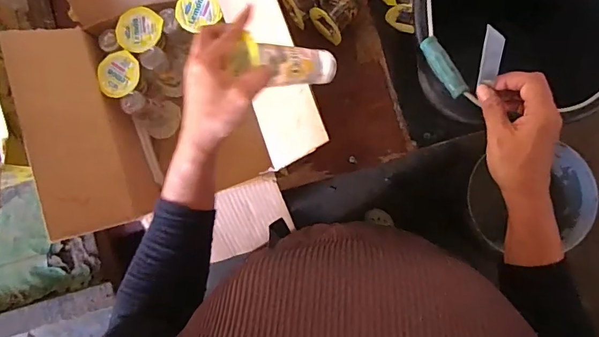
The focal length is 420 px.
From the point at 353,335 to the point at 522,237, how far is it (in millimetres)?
199

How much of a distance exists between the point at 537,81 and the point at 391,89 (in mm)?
370

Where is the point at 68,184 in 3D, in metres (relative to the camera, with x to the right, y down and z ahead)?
(-0.344, 0.024, 0.632)

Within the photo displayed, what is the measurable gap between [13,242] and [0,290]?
0.292 ft

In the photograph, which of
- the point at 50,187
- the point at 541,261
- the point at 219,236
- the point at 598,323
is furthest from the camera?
the point at 598,323

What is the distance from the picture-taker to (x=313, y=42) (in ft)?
2.605

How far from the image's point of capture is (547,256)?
16.41 inches

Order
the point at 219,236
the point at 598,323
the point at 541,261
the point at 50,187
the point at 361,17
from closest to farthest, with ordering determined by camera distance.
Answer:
the point at 541,261 → the point at 50,187 → the point at 219,236 → the point at 361,17 → the point at 598,323

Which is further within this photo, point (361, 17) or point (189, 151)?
point (361, 17)

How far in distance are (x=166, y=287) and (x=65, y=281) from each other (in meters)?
0.461

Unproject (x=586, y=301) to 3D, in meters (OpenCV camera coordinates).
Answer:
(1.018, 0.471, 1.505)

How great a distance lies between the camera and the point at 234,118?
423mm

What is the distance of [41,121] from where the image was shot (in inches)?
24.48

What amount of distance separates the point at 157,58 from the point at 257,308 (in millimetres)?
502

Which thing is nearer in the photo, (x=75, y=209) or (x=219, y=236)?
(x=75, y=209)

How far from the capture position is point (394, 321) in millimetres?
365

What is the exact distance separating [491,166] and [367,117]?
36.8cm

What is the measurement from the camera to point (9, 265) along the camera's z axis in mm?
779

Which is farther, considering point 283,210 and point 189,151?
point 283,210

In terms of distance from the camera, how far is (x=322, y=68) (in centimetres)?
51.6

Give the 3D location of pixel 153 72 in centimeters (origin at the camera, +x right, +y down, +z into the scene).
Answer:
(-24.6, -16.2, 71.3)

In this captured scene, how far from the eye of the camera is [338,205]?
148.0 cm

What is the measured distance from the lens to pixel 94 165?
655mm
